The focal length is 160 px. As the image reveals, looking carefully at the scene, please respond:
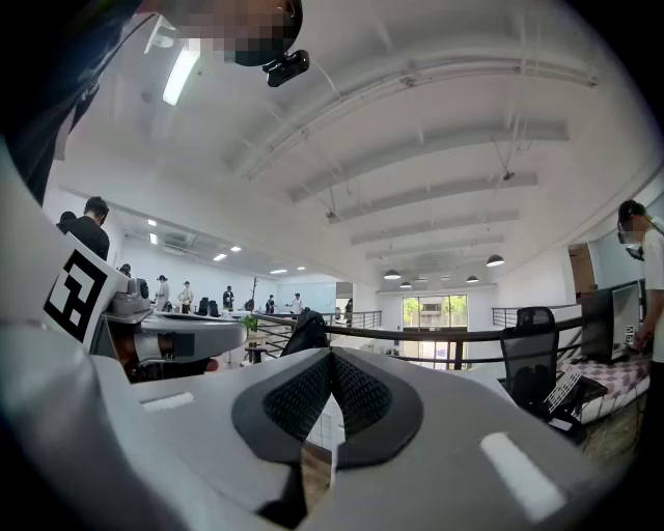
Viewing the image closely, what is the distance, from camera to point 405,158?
6.660 feet

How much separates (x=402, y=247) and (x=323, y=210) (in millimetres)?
3088

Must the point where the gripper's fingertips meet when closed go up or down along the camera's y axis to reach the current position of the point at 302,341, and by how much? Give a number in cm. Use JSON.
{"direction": "down", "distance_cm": 61.8}

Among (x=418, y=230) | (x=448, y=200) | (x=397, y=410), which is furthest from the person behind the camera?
(x=418, y=230)

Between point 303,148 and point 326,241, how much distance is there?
8.384 ft

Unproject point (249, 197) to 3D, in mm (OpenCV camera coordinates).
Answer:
(-1557, -1353, 2580)

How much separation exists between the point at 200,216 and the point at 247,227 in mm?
822

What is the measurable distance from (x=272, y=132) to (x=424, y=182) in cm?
292.7

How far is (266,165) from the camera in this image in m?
2.144

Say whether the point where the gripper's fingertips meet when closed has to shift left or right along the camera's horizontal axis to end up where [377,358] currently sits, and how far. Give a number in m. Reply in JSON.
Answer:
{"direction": "right", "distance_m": 0.035}

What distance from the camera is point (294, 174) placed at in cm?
262.0

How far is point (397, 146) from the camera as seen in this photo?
6.614 ft

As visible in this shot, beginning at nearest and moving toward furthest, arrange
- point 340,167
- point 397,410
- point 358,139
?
point 397,410 < point 358,139 < point 340,167

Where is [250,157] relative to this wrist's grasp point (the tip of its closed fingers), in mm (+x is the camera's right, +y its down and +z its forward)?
(-1264, -1799, 1846)

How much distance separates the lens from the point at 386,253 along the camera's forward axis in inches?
214.14

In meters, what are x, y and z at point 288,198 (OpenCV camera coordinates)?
(-0.972, -1.582, 3.235)

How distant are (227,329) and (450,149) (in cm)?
307.9

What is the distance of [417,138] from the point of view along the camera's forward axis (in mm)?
1801

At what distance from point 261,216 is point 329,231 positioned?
2.105 meters

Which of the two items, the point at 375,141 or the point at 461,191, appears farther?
the point at 461,191

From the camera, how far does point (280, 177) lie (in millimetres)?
2654

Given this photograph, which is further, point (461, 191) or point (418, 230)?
point (418, 230)

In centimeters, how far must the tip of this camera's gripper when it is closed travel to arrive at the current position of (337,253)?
467.8

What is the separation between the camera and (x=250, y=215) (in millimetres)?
2606

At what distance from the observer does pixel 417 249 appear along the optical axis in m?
4.931

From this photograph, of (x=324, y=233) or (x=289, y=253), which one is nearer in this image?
(x=289, y=253)

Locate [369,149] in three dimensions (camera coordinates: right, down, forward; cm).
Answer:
(60.3, -194.6, 214.0)
